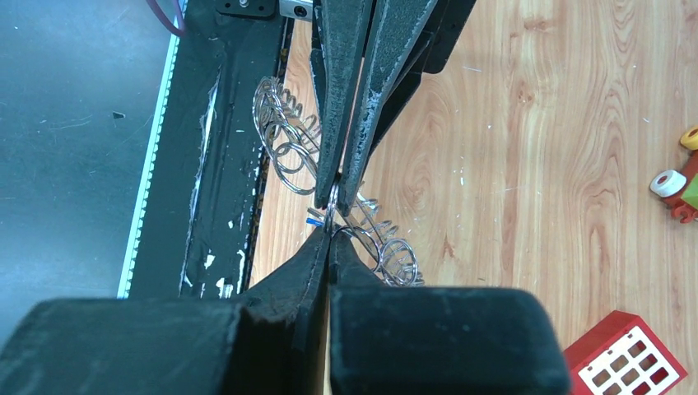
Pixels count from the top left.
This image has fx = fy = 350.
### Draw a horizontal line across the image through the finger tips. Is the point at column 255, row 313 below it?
yes

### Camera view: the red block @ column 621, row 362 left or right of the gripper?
right

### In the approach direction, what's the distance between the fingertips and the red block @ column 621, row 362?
approx. 7 mm

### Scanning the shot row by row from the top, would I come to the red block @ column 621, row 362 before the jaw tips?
no

